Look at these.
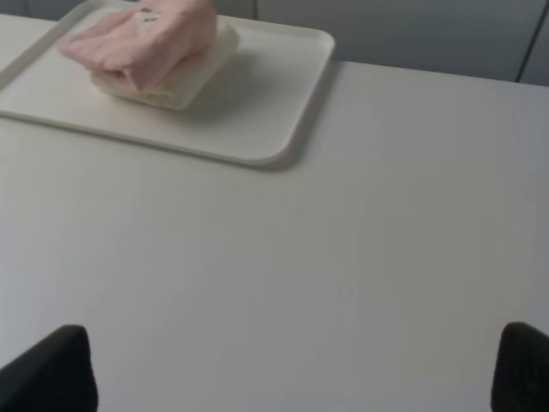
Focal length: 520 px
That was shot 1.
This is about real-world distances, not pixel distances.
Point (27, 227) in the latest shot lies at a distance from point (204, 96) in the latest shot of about 24.8 cm.
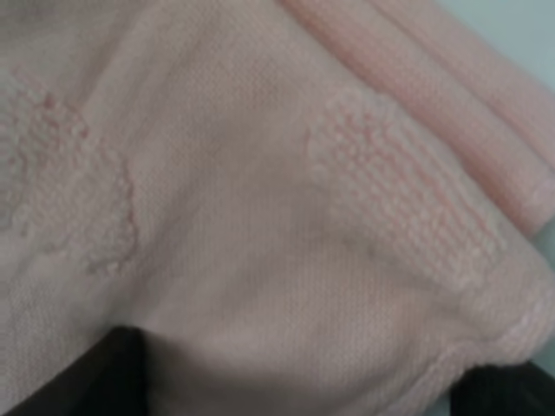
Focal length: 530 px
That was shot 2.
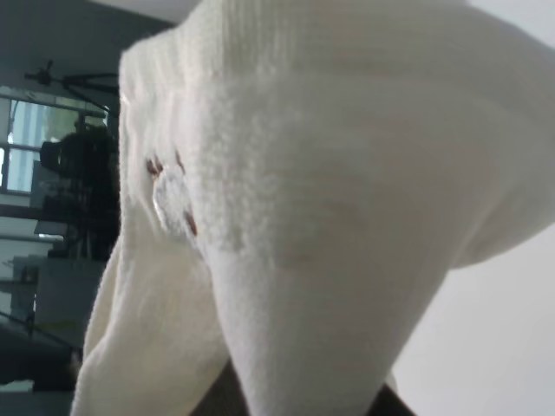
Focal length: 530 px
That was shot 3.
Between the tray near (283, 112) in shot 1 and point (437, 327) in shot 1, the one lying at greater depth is the tray near (283, 112) in shot 1.
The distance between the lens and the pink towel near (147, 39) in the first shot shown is 57.2 cm.
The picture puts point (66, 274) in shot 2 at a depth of 10.7 cm.
